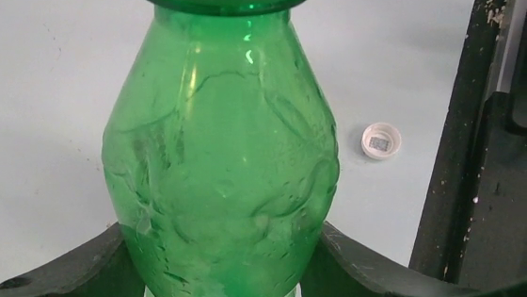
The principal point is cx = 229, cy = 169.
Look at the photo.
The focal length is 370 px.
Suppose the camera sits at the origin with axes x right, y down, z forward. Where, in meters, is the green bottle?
(-0.002, -0.002, 0.078)

